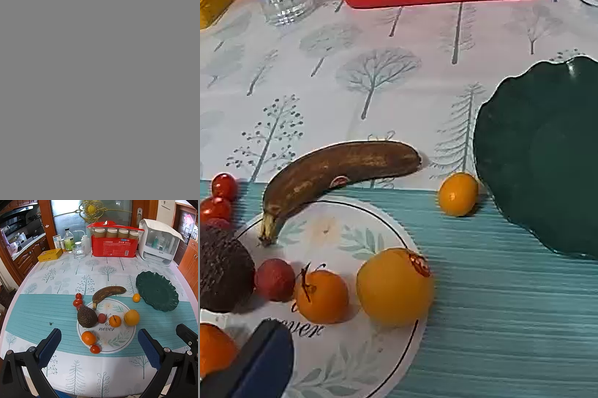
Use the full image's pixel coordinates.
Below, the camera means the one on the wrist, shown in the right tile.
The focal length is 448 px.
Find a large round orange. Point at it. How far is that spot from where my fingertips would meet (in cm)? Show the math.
Where the fingertips would meet: pixel (457, 324), depth ~ 12.9 cm
Large round orange: pixel (395, 287), depth ~ 28.5 cm
Ahead = object depth - fingertip depth = 28.5 - 12.9 = 15.6 cm
Right of the fingertips ~ -3.9 cm
Down from the fingertips ~ 2.0 cm
Total distance = sqrt(ahead**2 + right**2 + down**2) = sqrt(15.6**2 + (-3.9)**2 + 2.0**2) = 16.2 cm
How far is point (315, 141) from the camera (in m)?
0.43
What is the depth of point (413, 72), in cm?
48.5
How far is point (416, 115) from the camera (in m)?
0.44
